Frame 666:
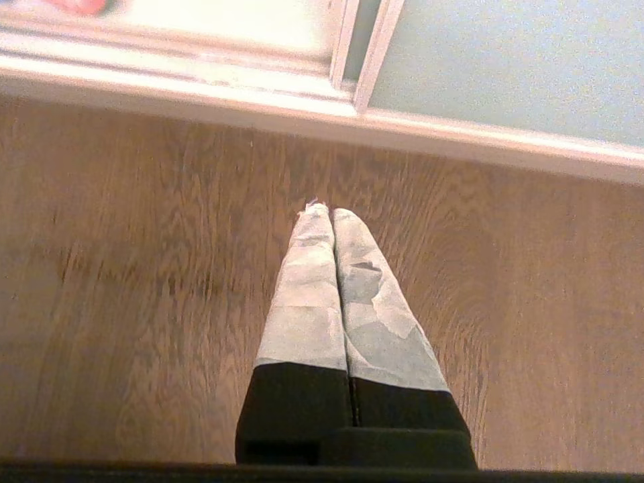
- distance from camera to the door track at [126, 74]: 66.3 centimeters
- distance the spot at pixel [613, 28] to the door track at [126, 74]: 65.3 centimeters
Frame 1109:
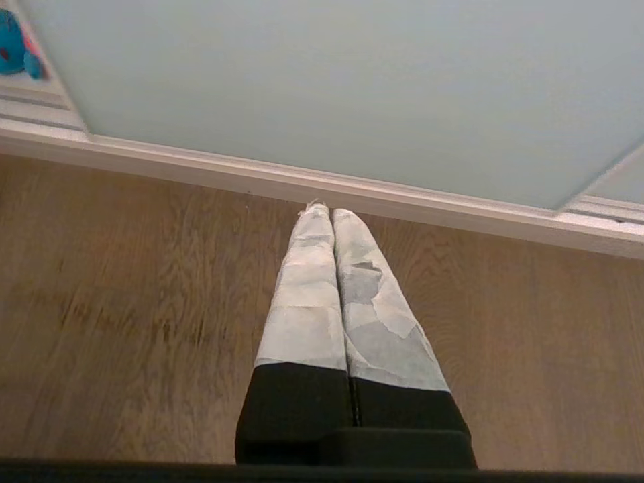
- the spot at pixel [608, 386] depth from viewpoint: 78.8 centimeters
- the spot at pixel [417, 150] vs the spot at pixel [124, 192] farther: the spot at pixel [124, 192]
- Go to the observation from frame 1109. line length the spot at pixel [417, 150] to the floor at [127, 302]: 54.6 centimeters
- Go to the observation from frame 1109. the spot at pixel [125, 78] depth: 61.6 centimeters
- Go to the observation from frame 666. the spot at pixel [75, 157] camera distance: 69.8 centimeters
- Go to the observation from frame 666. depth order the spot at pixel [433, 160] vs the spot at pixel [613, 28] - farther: the spot at pixel [433, 160]
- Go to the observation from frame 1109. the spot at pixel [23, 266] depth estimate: 71.4 centimeters
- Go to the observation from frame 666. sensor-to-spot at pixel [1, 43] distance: 65.0 centimeters
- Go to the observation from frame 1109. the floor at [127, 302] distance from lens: 71.7 centimeters
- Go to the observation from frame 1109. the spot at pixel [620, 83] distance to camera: 55.0 centimeters
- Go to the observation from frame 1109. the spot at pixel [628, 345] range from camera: 82.7 centimeters
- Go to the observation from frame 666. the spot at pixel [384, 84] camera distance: 61.9 centimeters
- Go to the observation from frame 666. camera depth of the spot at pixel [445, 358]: 69.6 centimeters
